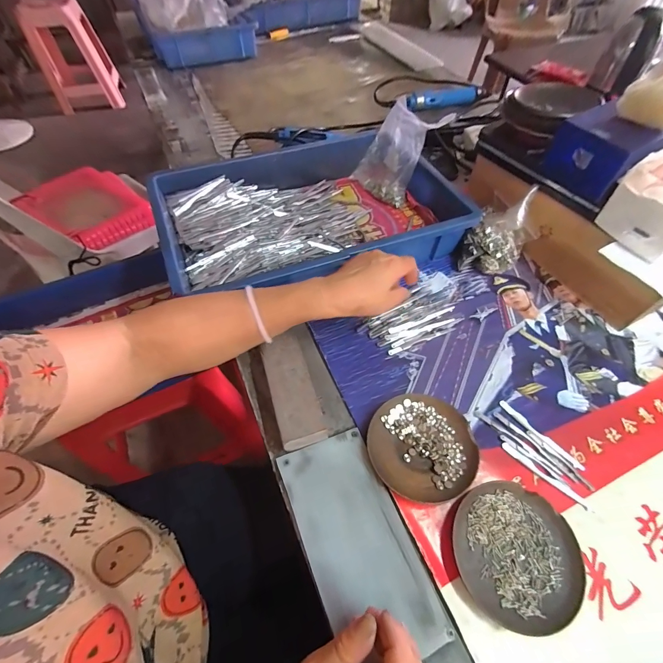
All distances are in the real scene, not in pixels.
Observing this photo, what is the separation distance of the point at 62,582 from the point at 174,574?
0.125m

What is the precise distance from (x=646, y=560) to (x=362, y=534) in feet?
0.899

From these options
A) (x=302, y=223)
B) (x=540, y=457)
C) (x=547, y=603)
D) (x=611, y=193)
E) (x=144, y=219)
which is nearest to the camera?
(x=547, y=603)

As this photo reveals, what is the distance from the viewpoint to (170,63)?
1017 mm

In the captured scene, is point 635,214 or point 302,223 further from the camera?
point 302,223

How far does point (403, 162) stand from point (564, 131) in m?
0.239

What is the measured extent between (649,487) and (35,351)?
1.890 ft

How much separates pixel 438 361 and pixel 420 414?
89 mm

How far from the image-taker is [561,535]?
11.90 inches

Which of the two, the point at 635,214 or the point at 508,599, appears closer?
the point at 508,599

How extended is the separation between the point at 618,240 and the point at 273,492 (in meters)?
0.570

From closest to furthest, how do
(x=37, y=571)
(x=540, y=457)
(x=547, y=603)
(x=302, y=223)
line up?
(x=37, y=571)
(x=547, y=603)
(x=540, y=457)
(x=302, y=223)

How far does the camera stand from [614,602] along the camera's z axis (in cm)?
27.6

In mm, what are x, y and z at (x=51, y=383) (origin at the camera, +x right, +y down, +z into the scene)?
(-197, 38, 241)

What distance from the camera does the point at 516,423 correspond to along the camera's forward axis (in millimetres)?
372

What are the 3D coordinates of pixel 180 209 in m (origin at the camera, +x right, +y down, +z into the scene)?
(-0.234, -0.188, 0.540)

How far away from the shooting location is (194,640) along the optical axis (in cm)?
31.8

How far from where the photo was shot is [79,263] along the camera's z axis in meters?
0.911

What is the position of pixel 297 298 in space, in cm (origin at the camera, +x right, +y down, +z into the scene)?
(-3.5, -3.3, 35.2)

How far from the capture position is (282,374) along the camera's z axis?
37.9cm

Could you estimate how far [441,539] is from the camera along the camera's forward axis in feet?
0.990

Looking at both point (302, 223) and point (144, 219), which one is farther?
point (144, 219)

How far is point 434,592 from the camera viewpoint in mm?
278
